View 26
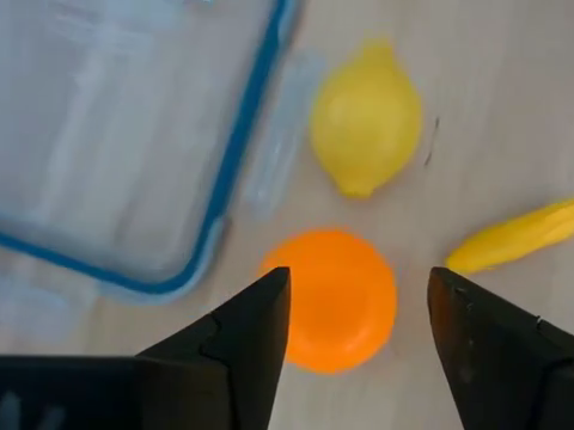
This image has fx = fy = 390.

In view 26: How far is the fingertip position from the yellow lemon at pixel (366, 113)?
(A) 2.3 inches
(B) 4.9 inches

(A)

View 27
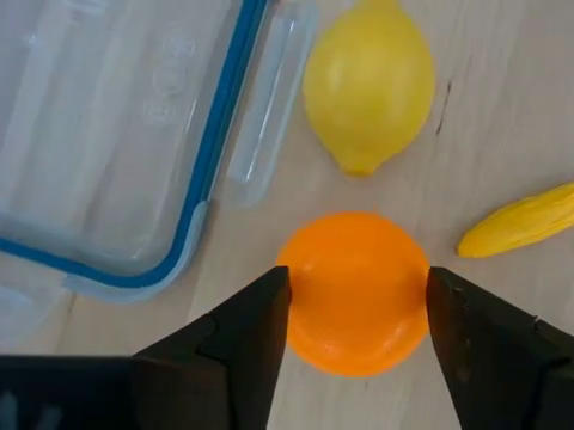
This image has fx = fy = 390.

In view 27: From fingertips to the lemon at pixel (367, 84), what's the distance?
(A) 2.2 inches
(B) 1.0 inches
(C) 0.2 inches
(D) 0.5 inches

(A)

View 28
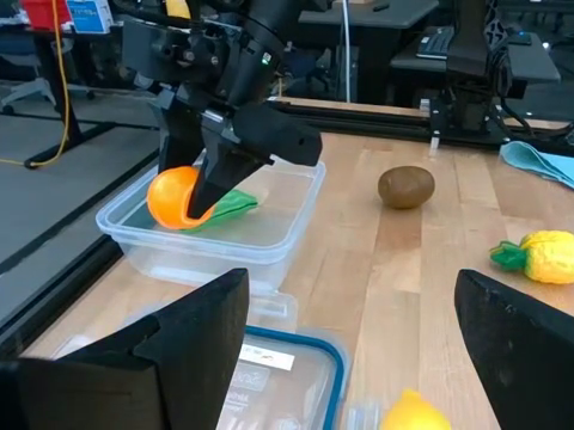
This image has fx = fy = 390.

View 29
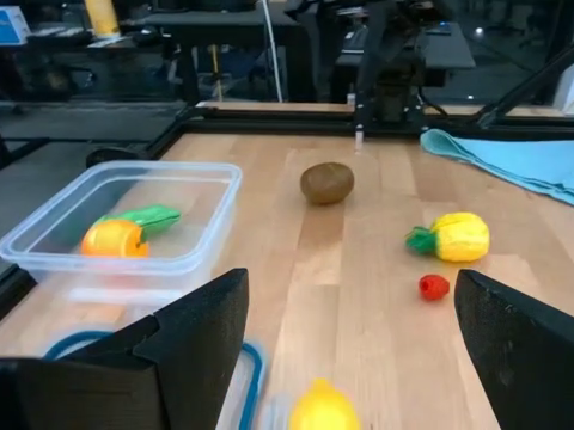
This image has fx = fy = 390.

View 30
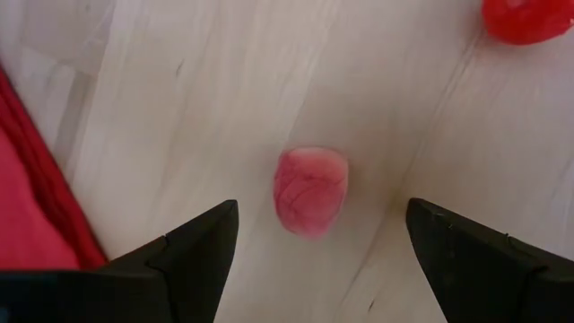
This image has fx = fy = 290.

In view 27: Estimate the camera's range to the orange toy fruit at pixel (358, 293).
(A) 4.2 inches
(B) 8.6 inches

(A)

